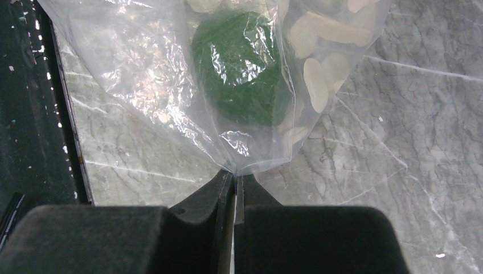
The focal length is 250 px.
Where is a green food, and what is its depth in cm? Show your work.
Position in the image: (233, 45)
Edge pixels: (199, 81), (279, 60)
Size in pixels = √((279 - 199)² + (81 - 60)²) = 83 px
Actual size ≈ 5.4 cm
Depth = focal length × actual size / size in pixels = 250 × 5.4 / 83 = 16.3 cm
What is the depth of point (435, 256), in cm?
21.2
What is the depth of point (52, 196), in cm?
20.2
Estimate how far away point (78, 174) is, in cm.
20.3
